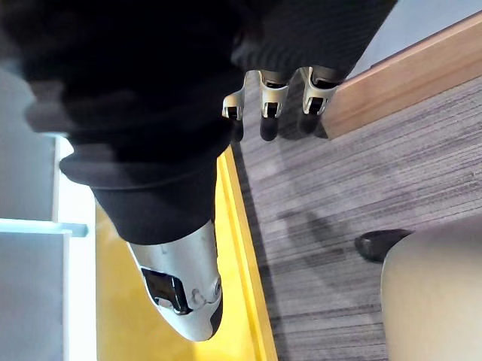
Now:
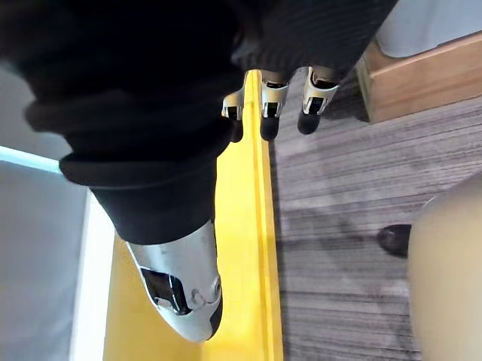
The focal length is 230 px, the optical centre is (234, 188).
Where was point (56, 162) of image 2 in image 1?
[28, 220]
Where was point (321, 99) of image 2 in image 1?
on the gripper
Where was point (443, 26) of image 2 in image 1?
[371, 51]
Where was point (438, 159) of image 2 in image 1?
[396, 163]
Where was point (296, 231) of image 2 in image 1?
[279, 253]
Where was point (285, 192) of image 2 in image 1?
[262, 216]
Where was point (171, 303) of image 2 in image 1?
on the gripper
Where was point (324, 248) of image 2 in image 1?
[309, 266]
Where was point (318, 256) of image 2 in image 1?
[304, 275]
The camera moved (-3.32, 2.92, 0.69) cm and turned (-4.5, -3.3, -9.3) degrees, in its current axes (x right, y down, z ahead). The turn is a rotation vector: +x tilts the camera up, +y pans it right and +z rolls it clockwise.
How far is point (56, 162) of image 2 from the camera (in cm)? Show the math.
In image 1: (28, 220)
Lens distortion: small
Corrected for the turn = (28, 220) rotated by (4.5, 3.3, 9.3) degrees = (50, 170)
Disparity in y = 170 − 162 = 8 px, too small to triangulate
Depth ≈ 88.2 cm
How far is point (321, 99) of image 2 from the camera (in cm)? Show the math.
In image 1: it moves with the camera, so can't triangulate
Depth ≈ 14.1 cm
